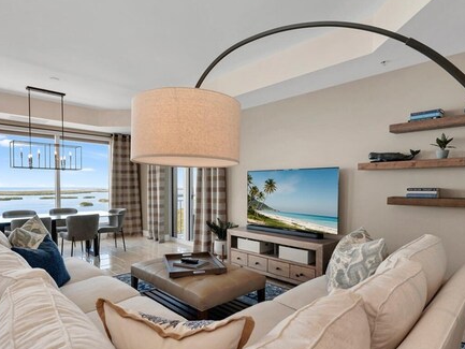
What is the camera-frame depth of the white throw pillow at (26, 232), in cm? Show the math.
Edge pixels: (12, 247), (44, 225)
Real size parallel to the image plane ≈ 29.4 cm
Size in the image = √((44 - 12)² + (247 - 225)²) = 39 px
Focal length ≈ 290 px
Depth = focal length × real size / size in the image = 290 × 29.4 / 39 = 218.6 cm
